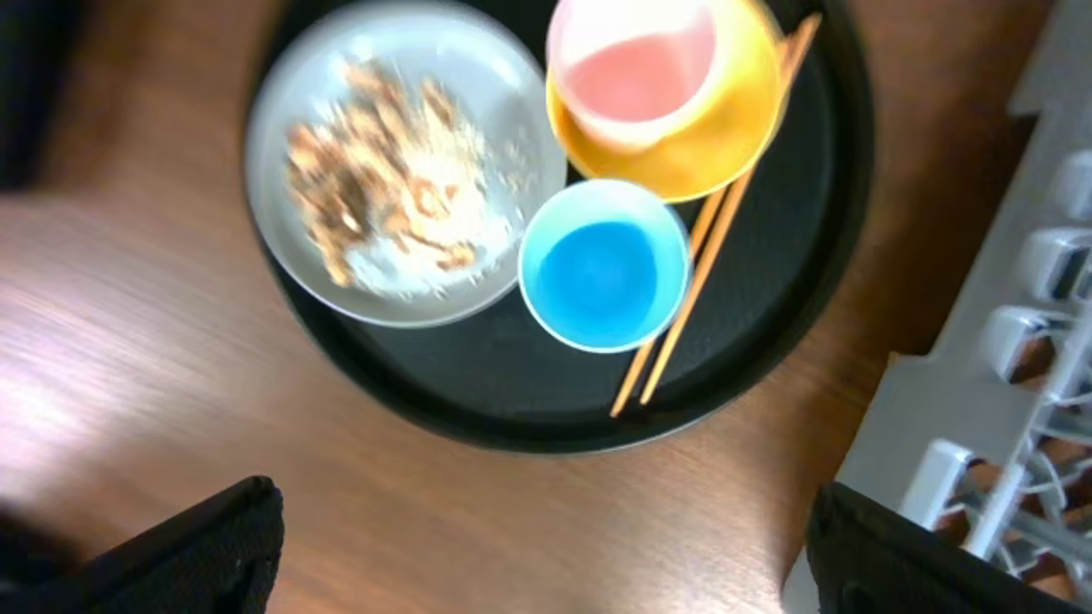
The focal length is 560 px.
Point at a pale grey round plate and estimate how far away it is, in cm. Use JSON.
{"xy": [434, 40], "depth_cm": 33.4}
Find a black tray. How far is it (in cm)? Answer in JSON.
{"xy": [480, 377], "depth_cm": 34.2}
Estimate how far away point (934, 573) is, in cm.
6.5
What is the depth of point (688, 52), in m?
0.255
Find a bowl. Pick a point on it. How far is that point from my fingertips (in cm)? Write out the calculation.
Where the fingertips would meet: at (539, 508), depth ≈ 9.5 cm
Bowl: at (604, 253), depth ≈ 26.4 cm
Ahead = object depth − fingertip depth = 26.4 − 9.5 = 16.9 cm
Right of the fingertips ≈ 3.1 cm
Down from the fingertips ≈ -6.0 cm
Straight-line distance = √(ahead² + right² + down²) = √(16.9² + 3.1² + (-6.0)²) = 18.2 cm
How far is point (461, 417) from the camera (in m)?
0.341
